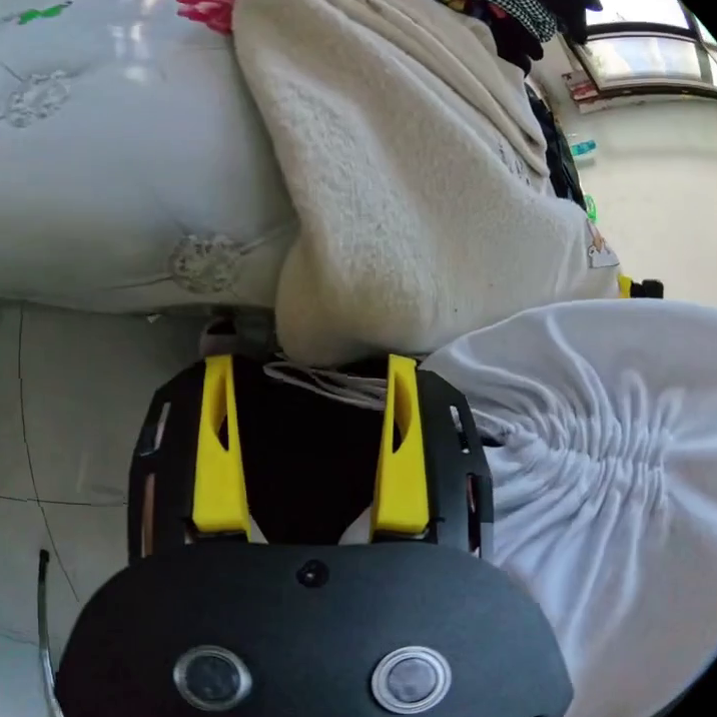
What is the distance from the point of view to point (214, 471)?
0.220ft

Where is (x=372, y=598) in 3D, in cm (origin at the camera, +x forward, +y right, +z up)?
(4.3, 0.4, -4.6)

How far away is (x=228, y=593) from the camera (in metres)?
0.039

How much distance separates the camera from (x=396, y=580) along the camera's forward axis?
0.153 feet

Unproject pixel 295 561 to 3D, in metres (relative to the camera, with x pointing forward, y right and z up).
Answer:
(0.047, -0.011, -0.041)

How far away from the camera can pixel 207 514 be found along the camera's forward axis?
2.26 inches

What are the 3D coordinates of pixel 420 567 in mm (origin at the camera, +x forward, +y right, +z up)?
(49, 14, -43)

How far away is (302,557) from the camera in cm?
4.8

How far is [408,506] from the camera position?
6.8cm

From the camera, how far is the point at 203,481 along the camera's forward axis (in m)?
0.064

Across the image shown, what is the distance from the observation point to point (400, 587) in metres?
0.045

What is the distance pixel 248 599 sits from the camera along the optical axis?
0.129 ft
